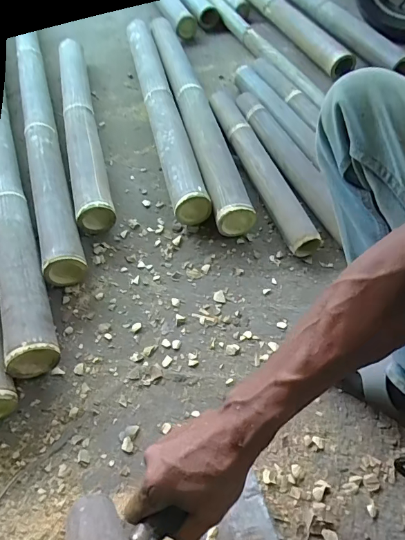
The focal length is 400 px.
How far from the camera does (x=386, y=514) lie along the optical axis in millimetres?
536

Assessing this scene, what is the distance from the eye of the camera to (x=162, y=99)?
1.05 meters

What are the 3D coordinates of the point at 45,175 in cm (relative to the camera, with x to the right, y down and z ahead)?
(-35.1, -21.1, 88.6)

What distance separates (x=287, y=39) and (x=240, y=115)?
1.537 ft

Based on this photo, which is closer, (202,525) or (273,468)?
(202,525)

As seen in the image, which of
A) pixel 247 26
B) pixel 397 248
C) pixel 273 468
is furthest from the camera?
pixel 247 26

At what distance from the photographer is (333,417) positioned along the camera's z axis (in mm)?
614

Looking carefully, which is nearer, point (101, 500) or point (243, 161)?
point (101, 500)

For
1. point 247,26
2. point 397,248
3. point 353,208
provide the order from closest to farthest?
point 397,248, point 353,208, point 247,26

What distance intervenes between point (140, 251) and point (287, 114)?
517 millimetres

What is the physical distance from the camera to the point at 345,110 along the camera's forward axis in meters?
0.43

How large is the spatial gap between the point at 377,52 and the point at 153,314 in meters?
1.00

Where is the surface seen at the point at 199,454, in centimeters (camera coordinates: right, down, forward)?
(-0.3, 16.1, 34.5)

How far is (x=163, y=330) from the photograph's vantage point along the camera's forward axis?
2.384ft

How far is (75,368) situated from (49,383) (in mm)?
50

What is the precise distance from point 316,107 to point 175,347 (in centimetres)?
70.3

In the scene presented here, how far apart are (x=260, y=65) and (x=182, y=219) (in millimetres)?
588

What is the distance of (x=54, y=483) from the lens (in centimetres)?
58.3

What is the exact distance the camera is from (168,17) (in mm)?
1309

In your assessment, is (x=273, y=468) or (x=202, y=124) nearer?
(x=273, y=468)

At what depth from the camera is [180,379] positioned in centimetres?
66.3

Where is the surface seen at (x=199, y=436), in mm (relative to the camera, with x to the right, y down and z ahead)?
(-3, 151, 358)

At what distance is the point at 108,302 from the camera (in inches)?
30.60
